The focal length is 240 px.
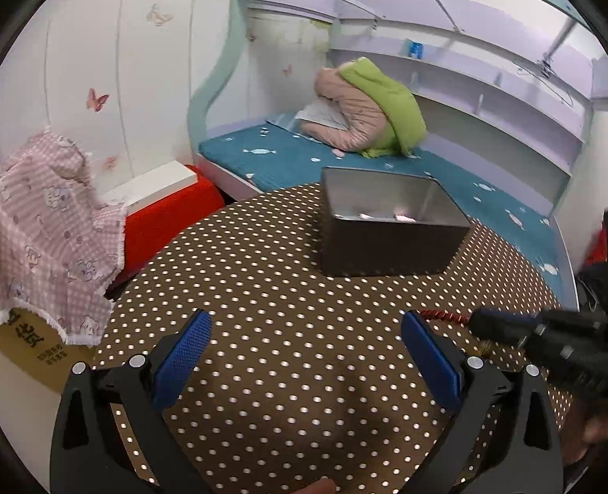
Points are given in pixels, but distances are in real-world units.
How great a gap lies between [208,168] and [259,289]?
1153 mm

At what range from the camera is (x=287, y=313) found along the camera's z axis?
192 mm

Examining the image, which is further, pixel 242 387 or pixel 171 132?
pixel 171 132

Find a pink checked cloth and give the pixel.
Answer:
(49,235)

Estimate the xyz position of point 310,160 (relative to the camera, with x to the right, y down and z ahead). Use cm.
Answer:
(2.9, -40.8, 107.6)

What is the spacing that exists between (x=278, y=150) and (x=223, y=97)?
51.2 centimetres

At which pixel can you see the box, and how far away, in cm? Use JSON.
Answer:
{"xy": [388, 224], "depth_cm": 18.1}

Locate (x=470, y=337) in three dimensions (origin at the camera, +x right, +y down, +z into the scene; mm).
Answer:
(156, 86, 172)

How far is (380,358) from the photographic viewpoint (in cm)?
16.4

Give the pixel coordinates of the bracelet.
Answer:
(442,316)

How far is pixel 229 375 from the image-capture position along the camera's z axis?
5.84 inches

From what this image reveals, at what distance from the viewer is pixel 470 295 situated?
208 millimetres

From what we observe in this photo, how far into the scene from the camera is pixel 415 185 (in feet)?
0.838

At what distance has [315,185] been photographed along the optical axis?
34.4cm

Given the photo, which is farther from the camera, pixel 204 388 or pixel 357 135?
pixel 357 135

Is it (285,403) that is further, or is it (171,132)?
(171,132)

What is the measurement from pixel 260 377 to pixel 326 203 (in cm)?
14.8

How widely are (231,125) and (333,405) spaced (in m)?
1.524

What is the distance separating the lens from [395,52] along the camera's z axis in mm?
1128

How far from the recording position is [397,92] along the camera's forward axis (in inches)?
40.63

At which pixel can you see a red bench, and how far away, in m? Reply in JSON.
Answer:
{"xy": [170, 220], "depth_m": 0.978}
